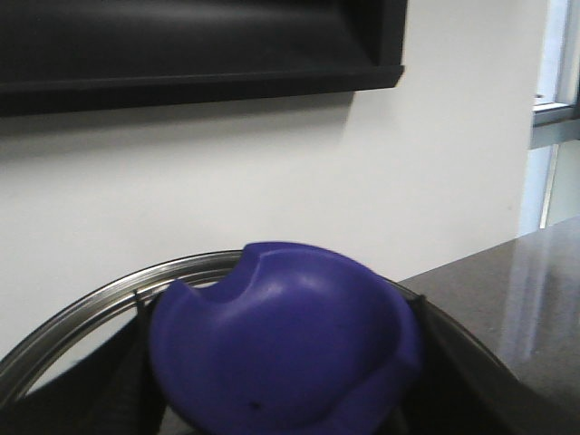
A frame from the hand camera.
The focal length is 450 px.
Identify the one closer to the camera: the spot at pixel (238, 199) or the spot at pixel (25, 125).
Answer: The spot at pixel (25, 125), it seems.
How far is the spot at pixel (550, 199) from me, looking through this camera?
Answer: The camera is 154.8cm from the spot at pixel (550, 199).
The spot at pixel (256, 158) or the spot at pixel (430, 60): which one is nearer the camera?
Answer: The spot at pixel (256, 158) is nearer.
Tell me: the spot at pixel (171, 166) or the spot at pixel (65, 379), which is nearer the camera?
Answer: Looks like the spot at pixel (65, 379).
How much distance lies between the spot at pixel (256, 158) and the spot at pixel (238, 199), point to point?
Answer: Around 5.0cm.
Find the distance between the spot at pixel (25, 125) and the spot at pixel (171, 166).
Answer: Around 12.6cm.
